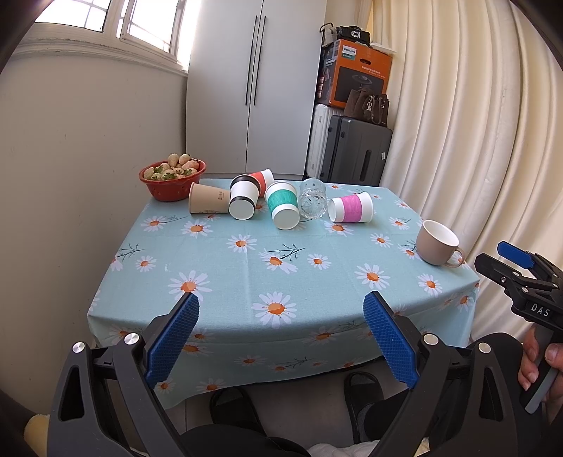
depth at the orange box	1.110 meters.
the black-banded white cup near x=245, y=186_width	0.060 meters.
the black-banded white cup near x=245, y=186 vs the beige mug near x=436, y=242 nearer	The beige mug.
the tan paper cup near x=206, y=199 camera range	0.439 meters.
